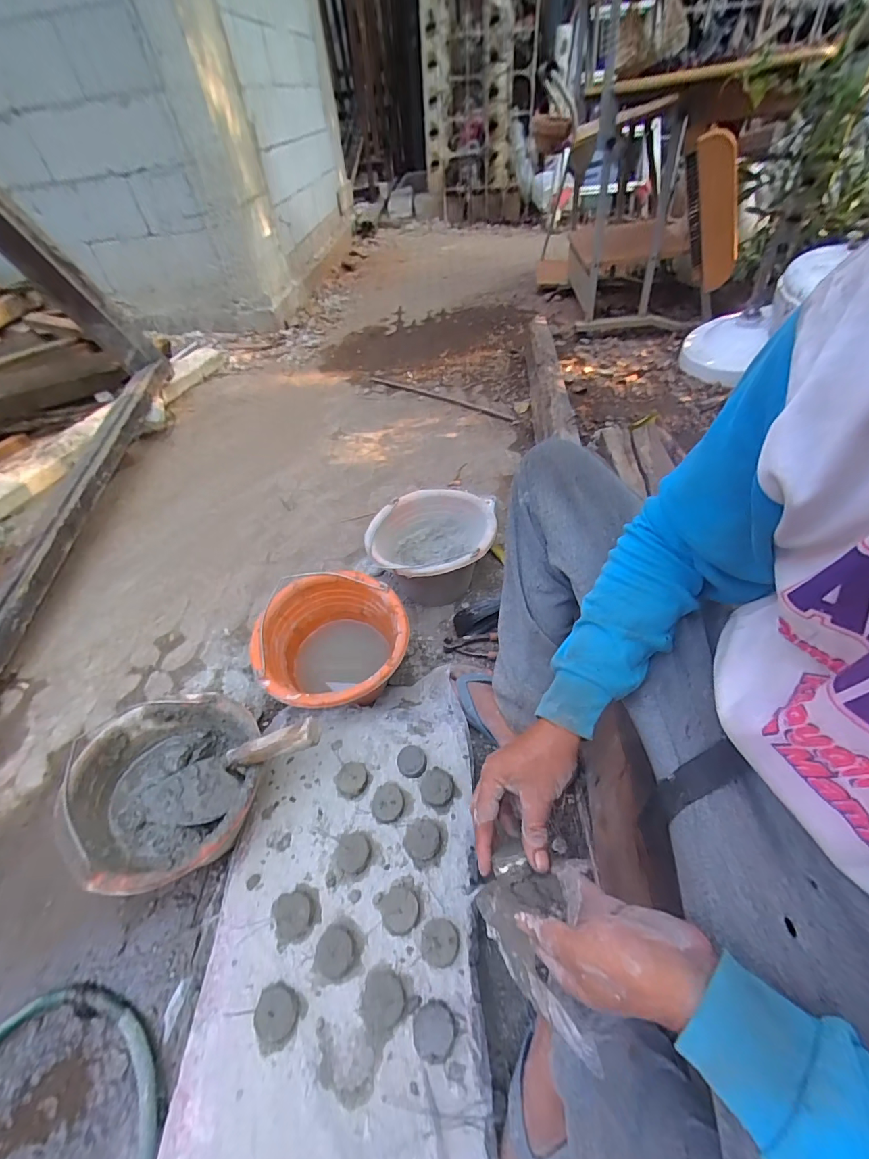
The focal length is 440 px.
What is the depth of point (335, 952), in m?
0.51
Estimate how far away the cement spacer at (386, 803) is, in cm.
62.5
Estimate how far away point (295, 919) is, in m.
0.54
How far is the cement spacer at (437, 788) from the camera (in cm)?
63.7
